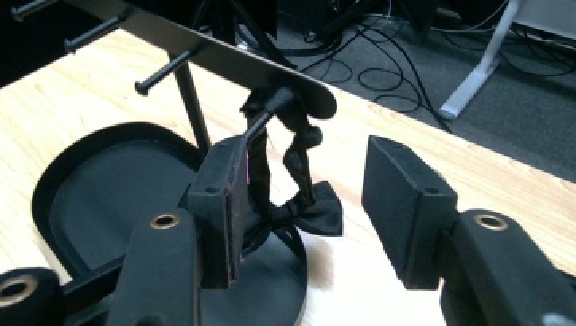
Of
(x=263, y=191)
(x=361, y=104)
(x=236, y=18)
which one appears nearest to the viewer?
(x=263, y=191)

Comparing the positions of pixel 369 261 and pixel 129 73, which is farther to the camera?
pixel 129 73

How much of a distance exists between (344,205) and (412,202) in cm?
26.7

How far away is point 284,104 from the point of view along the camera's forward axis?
0.544ft

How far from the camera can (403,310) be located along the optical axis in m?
0.277

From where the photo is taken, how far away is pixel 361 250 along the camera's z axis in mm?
311

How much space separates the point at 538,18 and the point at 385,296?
1473 millimetres

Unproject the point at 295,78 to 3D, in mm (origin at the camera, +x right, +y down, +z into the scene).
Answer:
(3, -40, 164)

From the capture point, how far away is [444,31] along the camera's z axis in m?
1.763

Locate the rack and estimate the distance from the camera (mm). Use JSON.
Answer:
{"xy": [180, 40], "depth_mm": 199}

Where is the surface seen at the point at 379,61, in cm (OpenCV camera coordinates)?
(42.8, -47.9, 162.0)

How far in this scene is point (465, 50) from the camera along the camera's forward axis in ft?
5.456

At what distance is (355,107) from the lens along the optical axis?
43.6cm

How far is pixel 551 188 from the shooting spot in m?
0.349

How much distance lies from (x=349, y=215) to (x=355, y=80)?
129.3 cm

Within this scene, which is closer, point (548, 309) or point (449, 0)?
point (548, 309)

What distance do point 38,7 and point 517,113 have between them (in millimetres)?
1571

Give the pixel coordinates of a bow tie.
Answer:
[303, 207]

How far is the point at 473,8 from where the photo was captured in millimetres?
1703
